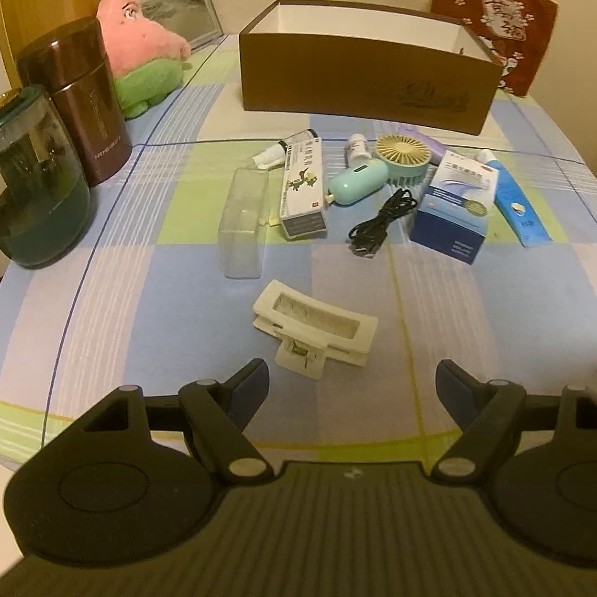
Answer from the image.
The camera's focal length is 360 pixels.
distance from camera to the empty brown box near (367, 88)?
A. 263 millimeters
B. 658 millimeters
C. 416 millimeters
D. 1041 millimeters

C

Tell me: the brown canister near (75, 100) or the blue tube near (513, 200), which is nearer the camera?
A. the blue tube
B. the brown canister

B

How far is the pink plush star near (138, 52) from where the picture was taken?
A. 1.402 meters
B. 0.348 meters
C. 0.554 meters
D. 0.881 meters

B

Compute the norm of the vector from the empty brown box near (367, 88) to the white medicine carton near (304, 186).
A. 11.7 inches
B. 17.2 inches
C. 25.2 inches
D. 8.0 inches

D

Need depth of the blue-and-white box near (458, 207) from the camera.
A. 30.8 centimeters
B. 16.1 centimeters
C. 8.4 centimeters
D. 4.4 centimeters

A

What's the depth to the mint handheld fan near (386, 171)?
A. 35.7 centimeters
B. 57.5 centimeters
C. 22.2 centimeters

A

